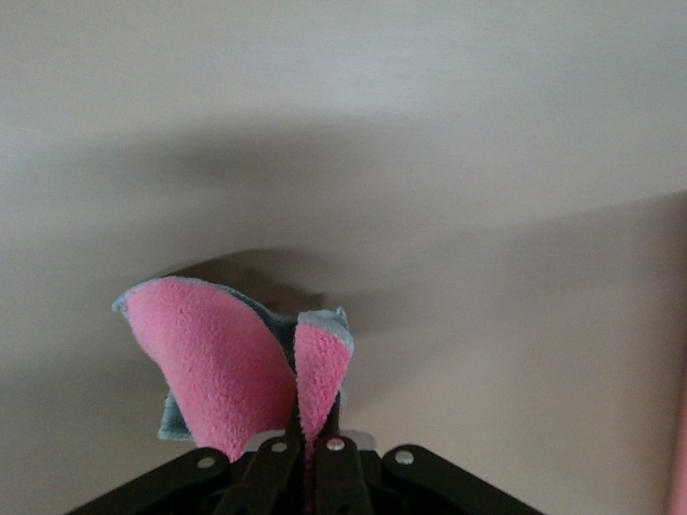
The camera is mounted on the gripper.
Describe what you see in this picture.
A black gripper holds a fuzzy pink cloth with grey-blue edges in front of a plain, pale surface with soft shadows.
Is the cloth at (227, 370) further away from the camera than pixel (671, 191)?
no
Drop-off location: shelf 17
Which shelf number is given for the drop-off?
Shelf 17
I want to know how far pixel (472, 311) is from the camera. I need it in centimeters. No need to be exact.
26
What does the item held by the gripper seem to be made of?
Soft, fuzzy fabric
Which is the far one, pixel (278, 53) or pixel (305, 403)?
pixel (278, 53)
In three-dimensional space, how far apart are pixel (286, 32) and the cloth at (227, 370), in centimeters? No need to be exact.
16
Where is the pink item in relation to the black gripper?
Held between its fingers
